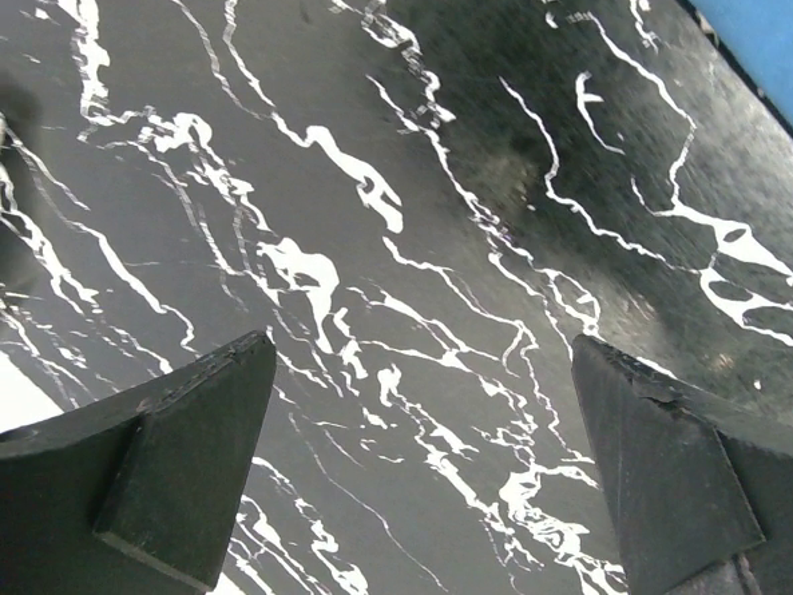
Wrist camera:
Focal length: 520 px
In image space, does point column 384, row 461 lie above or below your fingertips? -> Below
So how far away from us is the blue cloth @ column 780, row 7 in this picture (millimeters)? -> 137 millimeters
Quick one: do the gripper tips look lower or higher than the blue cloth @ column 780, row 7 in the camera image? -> Lower
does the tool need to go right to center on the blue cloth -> Yes
